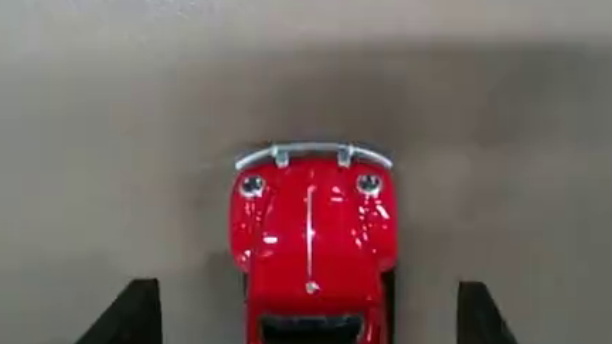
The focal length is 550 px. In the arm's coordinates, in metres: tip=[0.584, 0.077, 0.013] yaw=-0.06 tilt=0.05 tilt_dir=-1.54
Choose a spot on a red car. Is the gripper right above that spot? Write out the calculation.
Red car: at (312, 293)
Where the gripper would land: (312, 293)
Error right in the picture ≈ 0.002 m
Error up in the picture ≈ 0.010 m
Picture right, in the arm's axes = (cos(yaw), sin(yaw)) = (cos(-0.06), sin(-0.06)) = (0.998, -0.060)
Picture up, in the arm's axes = (-sin(yaw), cos(yaw)) = (0.060, 0.998)
Move = error right × picture right + error up × picture up = 0.002 × (0.998, -0.060) + 0.010 × (0.060, 0.998) = (0.003, 0.010) m
Target = tip + move = (0.584, 0.077) + (0.003, 0.010) = (0.587, 0.087) m
Distance to move = √(0.003² + 0.010²) = 0.010 m
Lined up (within 0.02 m)? 0.010 < 0.02, so yes
